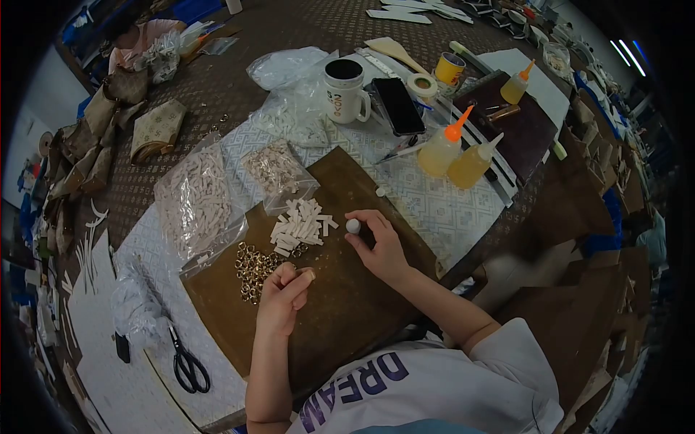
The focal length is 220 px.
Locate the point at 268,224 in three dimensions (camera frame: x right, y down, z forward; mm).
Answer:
(-141, 1, 410)

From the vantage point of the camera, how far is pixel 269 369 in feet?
0.94

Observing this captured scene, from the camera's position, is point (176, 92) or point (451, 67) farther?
point (176, 92)

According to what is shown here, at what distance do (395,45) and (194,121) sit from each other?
27.23 inches

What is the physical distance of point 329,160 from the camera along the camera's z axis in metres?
0.45

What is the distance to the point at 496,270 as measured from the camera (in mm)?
1135

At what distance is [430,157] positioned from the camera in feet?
1.35

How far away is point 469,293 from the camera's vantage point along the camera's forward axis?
83.7 cm

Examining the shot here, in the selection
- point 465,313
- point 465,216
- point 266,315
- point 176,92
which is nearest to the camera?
point 266,315

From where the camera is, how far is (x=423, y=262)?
1.303ft

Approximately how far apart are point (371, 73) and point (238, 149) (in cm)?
42.5

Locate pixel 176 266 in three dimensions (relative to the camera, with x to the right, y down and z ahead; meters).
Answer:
(-0.369, 0.093, 0.390)

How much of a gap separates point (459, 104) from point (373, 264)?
48.3 cm

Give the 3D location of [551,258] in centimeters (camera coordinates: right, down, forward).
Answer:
(174.8, 28.9, 122.8)

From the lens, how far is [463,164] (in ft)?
1.24

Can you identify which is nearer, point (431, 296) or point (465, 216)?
point (431, 296)

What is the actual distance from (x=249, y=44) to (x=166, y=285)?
0.87 metres

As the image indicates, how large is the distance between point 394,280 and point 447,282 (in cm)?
13.5

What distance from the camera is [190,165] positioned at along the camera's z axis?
17.03 inches

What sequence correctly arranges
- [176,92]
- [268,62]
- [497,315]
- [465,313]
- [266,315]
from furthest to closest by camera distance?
1. [497,315]
2. [176,92]
3. [268,62]
4. [465,313]
5. [266,315]

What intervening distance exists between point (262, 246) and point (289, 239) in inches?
2.16

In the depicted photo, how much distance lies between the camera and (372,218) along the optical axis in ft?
1.15
